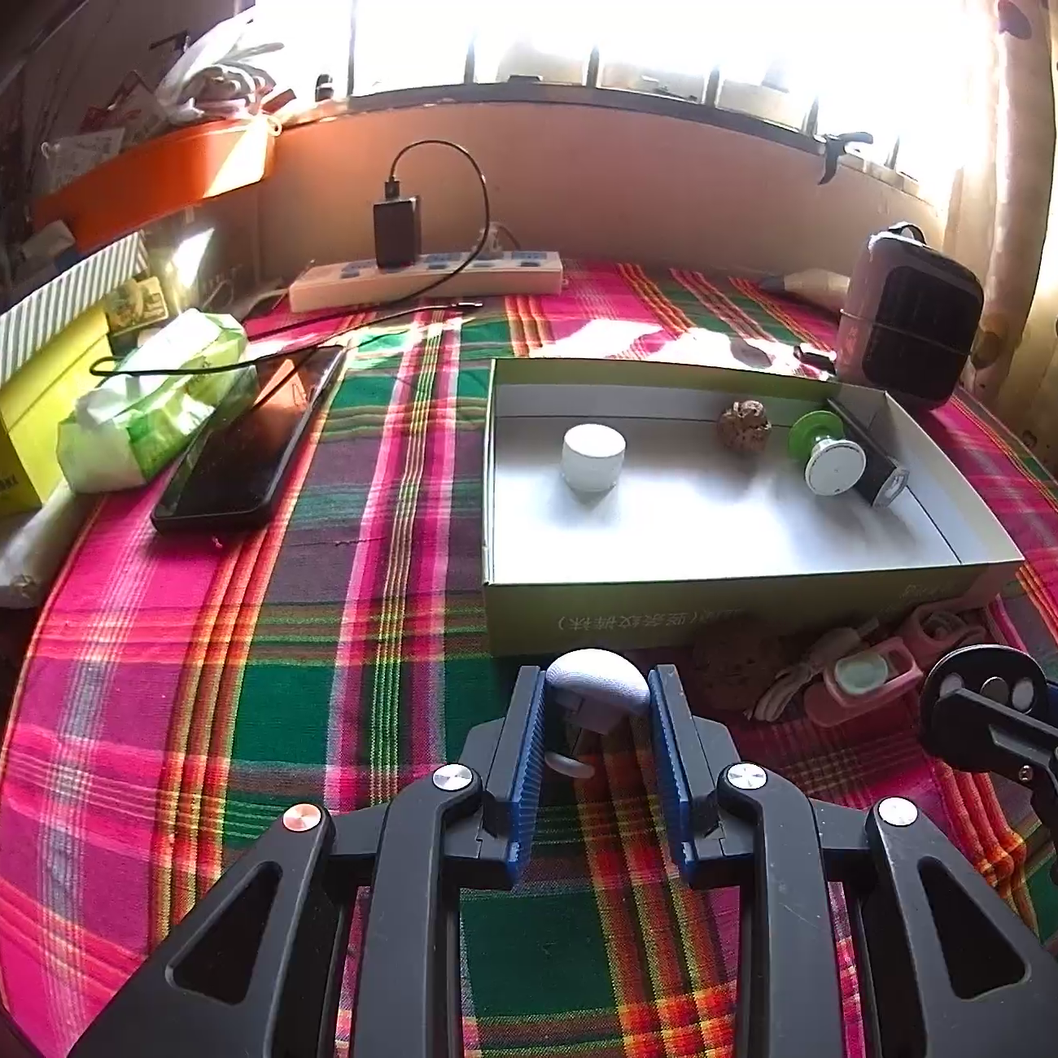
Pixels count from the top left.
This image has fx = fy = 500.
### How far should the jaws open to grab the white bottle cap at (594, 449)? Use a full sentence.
Edge to edge, the white bottle cap at (594, 449) spans 26 mm.

